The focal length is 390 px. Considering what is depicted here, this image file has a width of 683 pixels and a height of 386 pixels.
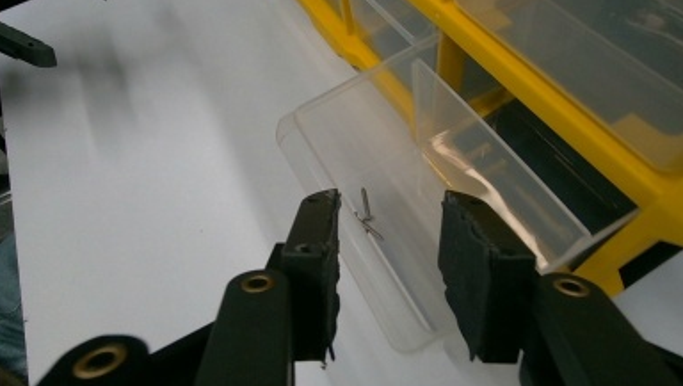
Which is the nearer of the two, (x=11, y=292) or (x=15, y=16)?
(x=11, y=292)

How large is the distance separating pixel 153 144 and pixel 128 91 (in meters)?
0.081

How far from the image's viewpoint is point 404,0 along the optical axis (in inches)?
7.88

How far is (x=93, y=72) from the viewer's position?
1.293 feet

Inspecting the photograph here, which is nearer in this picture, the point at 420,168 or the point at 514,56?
the point at 514,56

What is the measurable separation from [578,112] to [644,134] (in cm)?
2.4

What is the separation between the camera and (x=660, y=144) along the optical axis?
120mm

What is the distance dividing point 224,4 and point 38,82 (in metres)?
0.207

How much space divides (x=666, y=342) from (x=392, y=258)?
0.488ft

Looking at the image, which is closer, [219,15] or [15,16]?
[219,15]

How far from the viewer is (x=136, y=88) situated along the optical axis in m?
0.370

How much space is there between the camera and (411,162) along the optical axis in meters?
0.272

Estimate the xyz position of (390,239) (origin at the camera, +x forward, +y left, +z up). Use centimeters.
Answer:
(24.8, -3.2, -3.0)

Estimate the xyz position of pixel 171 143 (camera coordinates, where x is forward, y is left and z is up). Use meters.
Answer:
(0.327, 0.143, 0.042)

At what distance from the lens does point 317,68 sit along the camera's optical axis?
336 mm

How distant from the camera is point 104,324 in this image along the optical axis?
0.849 ft

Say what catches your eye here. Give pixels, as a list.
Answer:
- clear drawer (367, 175)

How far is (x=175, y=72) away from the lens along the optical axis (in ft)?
1.214
